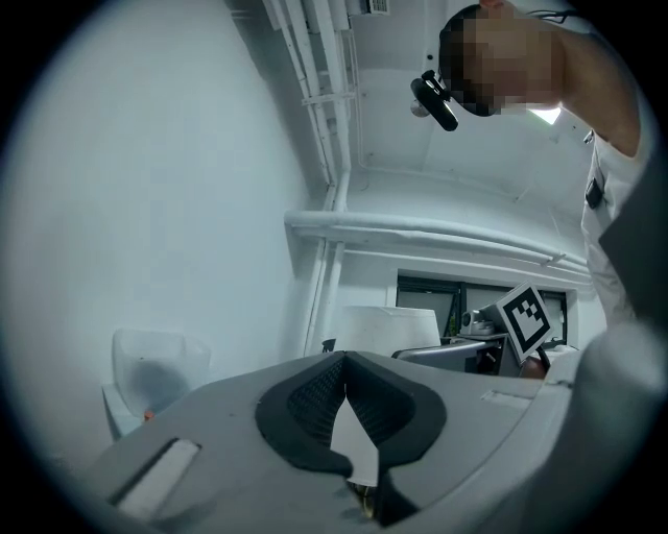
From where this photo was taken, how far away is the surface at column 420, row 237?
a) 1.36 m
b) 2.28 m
a
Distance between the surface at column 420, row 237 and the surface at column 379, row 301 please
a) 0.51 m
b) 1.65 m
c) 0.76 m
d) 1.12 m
c
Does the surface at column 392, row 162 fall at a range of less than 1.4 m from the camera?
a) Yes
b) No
b
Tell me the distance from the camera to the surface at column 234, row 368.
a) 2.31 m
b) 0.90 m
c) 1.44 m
b
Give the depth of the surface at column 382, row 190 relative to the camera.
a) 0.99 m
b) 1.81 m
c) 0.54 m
b
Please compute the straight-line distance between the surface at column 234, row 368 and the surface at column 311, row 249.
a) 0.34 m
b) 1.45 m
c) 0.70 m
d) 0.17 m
b
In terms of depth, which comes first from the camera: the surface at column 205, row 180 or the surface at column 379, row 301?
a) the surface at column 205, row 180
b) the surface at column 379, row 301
a
